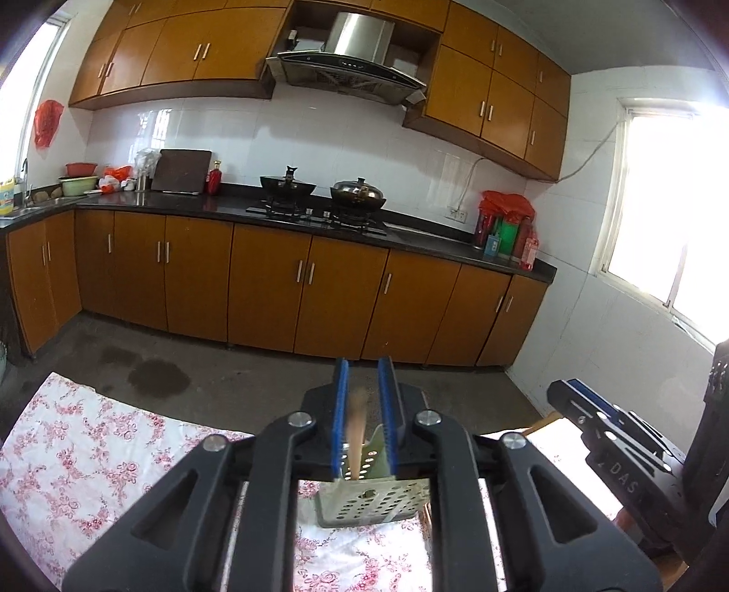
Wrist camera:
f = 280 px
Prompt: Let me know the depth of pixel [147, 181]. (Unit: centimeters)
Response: 137.3 cm

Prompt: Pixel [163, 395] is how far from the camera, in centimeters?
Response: 98.8 cm

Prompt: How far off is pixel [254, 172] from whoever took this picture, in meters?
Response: 1.577 m

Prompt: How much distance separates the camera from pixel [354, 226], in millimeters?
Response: 1396 mm

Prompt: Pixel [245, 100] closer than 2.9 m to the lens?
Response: Yes

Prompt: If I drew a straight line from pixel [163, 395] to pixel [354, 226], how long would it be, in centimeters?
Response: 125.8 cm

